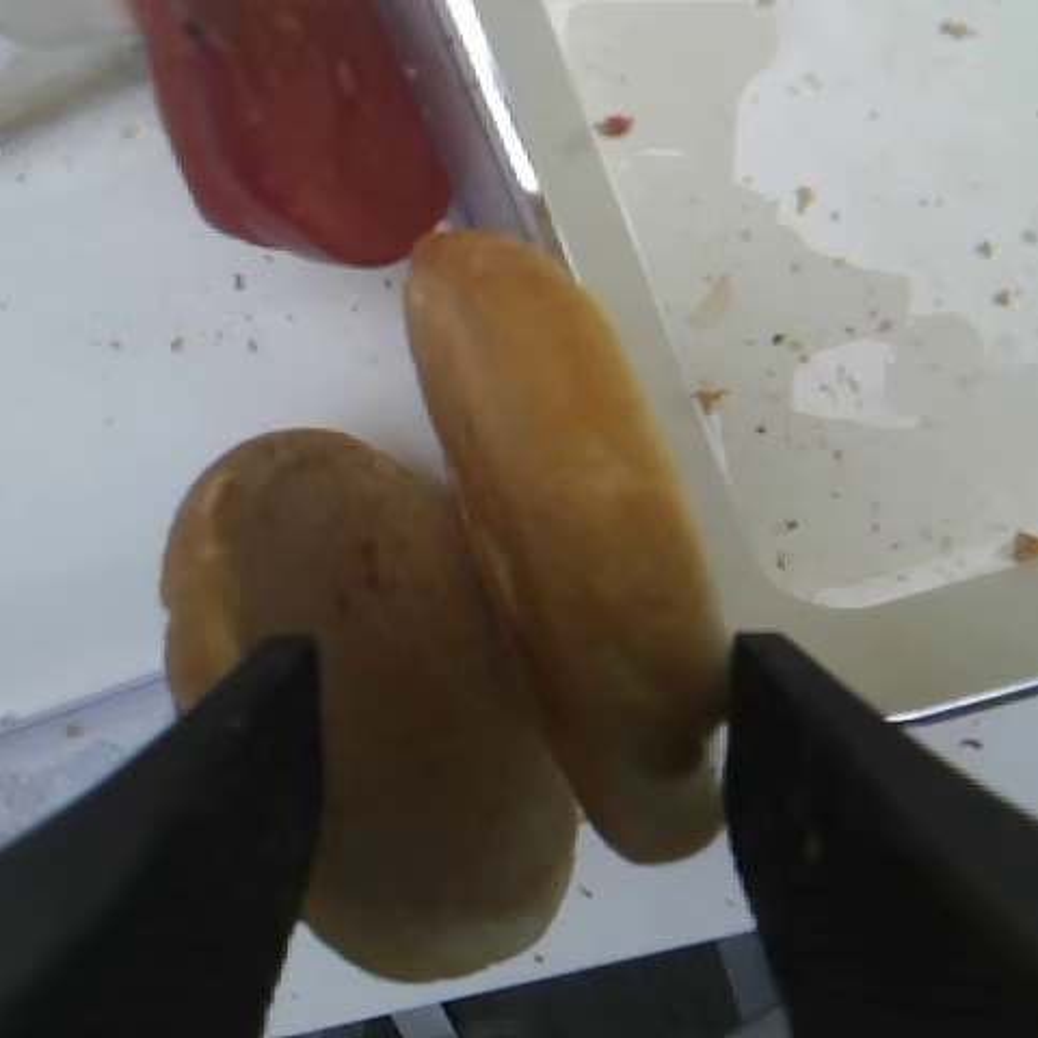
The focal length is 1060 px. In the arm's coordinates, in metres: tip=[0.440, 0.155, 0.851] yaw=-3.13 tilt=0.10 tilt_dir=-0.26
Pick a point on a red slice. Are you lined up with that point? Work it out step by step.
Red slice: at (297, 130)
Going straight down, the gripper lands at: (527, 712)
Offset right in the picture: about -0.032 m
Offset up in the picture: about 0.062 m
Picture right, in the arm's axes = (cos(yaw), sin(yaw)) = (cos(-3.13), sin(-3.13)) = (-1.000, -0.012)
Picture up, in the arm's axes = (-sin(yaw), cos(yaw)) = (0.012, -1.000)
Move = offset right * picture right + offset up * picture up = -0.032 * (-1.000, -0.012) + 0.062 * (0.012, -1.000) = (0.033, -0.062) m
Goal = tip + move = (0.440, 0.155) + (0.033, -0.062) = (0.473, 0.093) m
Distance to move = sqrt(0.033^2 + (-0.062)^2) = 0.070 m
Lined up (within 0.02 m)? 0.070 >= 0.02, so no
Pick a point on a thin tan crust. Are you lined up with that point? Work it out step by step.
Thin tan crust: at (308, 535)
Going straight down, the gripper lands at: (527, 712)
Offset right in the picture: about -0.030 m
Offset up in the picture: about 0.013 m
Picture right, in the arm's axes = (cos(yaw), sin(yaw)) = (cos(-3.13), sin(-3.13)) = (-1.000, -0.012)
Picture up, in the arm's axes = (-sin(yaw), cos(yaw)) = (0.012, -1.000)
Move = offset right * picture right + offset up * picture up = -0.030 * (-1.000, -0.012) + 0.013 * (0.012, -1.000) = (0.030, -0.013) m
Goal = tip + move = (0.440, 0.155) + (0.030, -0.013) = (0.470, 0.142) m
Distance to move = sqrt(0.030^2 + (-0.013)^2) = 0.033 m
Lined up (within 0.02 m)? 0.033 >= 0.02, so no
